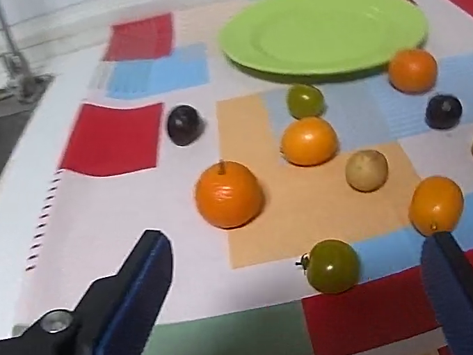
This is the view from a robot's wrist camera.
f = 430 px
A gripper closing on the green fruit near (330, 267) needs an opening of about 1.1 in.
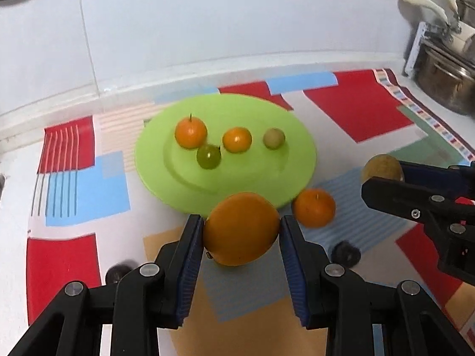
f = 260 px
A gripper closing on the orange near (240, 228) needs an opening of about 1.3 in.
